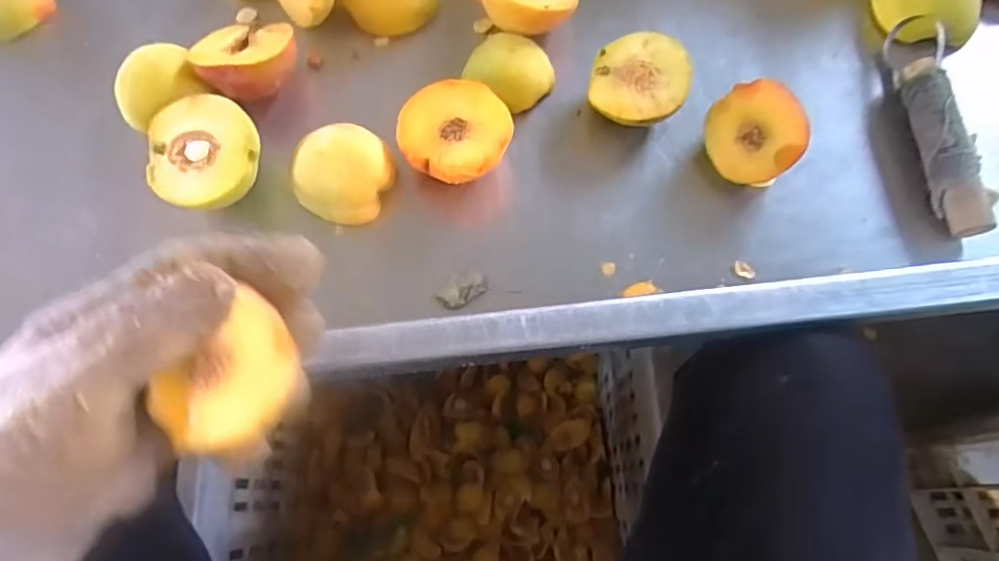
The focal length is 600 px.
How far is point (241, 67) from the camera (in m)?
0.365
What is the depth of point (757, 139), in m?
0.340
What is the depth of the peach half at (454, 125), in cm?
36.4
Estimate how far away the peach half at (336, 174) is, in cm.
35.6
